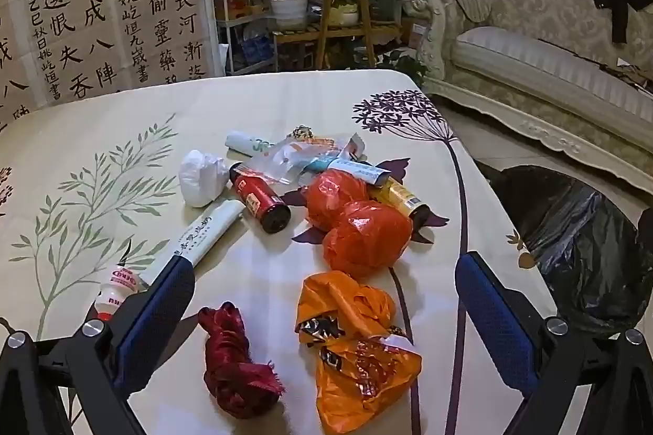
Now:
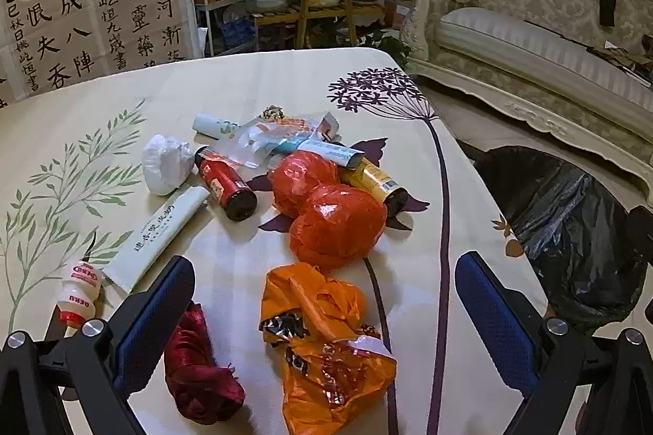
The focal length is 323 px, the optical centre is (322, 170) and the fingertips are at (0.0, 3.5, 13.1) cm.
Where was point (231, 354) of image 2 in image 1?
[267, 354]
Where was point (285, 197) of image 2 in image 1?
[319, 211]
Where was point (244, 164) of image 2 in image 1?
[278, 180]
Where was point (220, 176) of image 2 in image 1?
[255, 191]
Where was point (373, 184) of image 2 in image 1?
[398, 201]
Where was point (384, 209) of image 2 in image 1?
[410, 224]
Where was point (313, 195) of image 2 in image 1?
[346, 210]
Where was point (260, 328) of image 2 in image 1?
[297, 329]
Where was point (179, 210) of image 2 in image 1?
[216, 222]
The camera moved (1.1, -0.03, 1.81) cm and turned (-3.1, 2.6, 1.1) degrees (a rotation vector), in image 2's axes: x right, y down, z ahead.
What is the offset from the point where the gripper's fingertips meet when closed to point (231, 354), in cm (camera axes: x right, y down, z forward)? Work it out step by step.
Same point in image 1: (267, 354)
Lens distortion: too large to triangulate
Estimated depth: about 14.1 cm
Right of the camera: about -4.7 cm
Down from the camera: about 9.5 cm
Offset = (right, down, depth) - fingertips = (-4.7, 9.5, 14.1) - (0.0, 3.5, 13.1) = (-4.7, 6.0, 1.0) cm
Between the fingers? no
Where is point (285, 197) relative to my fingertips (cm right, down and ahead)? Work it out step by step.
Same point in image 1: (319, 211)
Lens distortion: small
With the camera's turn undone = (319, 211) rotated by (3.1, -2.6, -1.1) degrees = (305, 194)
Disparity in x = 305 - 285 = 20 px
Pixels from centre = 305 - 322 = -17 px
Depth = (focal length * move right - pixels from centre * move ahead) / disparity = (323 * 1.1 - (-17) * 1.81) / 20 = (355.3 - (-30.77)) / 20 = 386.07 / 20 = 19.3 cm
Right of the camera = (x - centre x) * depth / focal length = (285 - 322) * 19.3 / 323 = -2.2 cm
Down from the camera = (y - centre y) * depth / focal length = (197 - 170) * 19.3 / 323 = 1.6 cm
Offset = (right, down, depth) - fingertips = (-2.2, 1.6, 19.3) - (0.0, 3.5, 13.1) = (-2.2, -1.9, 6.2) cm
Between the fingers? no
